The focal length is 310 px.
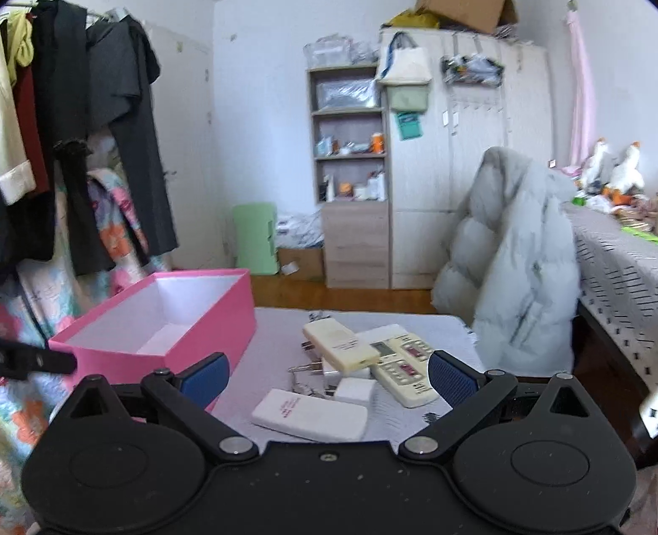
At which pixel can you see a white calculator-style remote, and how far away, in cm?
(405,367), 37.9 cm

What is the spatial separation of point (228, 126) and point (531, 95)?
7.419 ft

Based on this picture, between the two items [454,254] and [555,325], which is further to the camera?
[454,254]

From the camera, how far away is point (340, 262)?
2.203 m

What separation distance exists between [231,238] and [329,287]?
3.214ft

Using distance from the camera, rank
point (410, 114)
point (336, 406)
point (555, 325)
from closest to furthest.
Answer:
point (336, 406) → point (555, 325) → point (410, 114)

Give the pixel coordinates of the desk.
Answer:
[273,350]

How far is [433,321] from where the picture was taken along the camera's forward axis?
533 millimetres

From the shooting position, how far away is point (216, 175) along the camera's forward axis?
234.5cm

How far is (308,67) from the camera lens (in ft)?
5.951

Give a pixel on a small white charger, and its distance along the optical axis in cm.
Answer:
[355,390], 33.1 cm

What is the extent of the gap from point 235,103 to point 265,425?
2.486 metres

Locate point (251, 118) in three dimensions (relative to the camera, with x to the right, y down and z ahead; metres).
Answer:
(-0.595, -1.170, 2.207)

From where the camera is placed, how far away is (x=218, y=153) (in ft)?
7.723

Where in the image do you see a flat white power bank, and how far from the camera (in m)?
(310, 415), 0.301 m

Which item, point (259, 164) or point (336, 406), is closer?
point (336, 406)

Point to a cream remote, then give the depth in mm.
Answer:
(340,344), 396 mm

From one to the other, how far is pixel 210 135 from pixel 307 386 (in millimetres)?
2376

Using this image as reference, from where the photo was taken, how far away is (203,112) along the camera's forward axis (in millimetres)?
2082

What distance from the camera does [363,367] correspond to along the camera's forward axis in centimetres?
36.5

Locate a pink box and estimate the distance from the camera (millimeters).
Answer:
(163,325), 549 millimeters

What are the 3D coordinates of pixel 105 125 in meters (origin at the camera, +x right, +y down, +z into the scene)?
(-0.810, -0.531, 0.844)

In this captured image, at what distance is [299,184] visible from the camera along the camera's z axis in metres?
2.327
